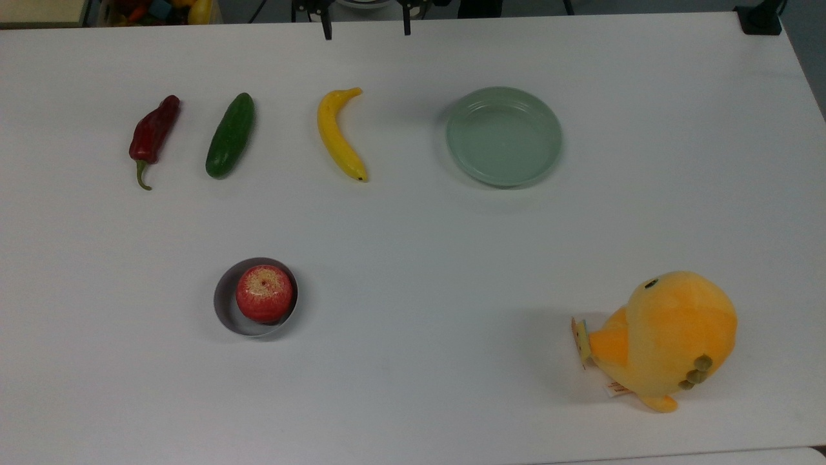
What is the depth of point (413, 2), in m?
0.642
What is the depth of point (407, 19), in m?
0.661
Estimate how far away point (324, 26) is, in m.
0.659
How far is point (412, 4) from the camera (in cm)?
64.4
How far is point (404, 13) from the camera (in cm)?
64.8
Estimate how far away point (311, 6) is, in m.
0.640
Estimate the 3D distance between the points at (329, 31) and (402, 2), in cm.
9.5
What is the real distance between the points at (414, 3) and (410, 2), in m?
0.008
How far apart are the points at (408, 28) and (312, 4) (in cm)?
11.3
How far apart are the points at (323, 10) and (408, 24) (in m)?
0.099
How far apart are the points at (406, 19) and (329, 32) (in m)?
0.091
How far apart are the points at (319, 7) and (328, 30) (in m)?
0.039
